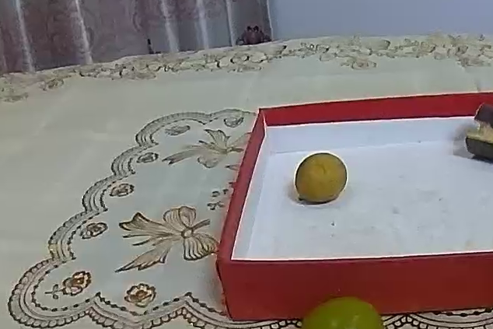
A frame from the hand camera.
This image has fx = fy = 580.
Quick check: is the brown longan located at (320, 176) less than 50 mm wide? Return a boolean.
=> True
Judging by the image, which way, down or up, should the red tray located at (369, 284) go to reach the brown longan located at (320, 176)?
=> Up.
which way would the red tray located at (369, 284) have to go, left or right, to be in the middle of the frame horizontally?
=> Left.
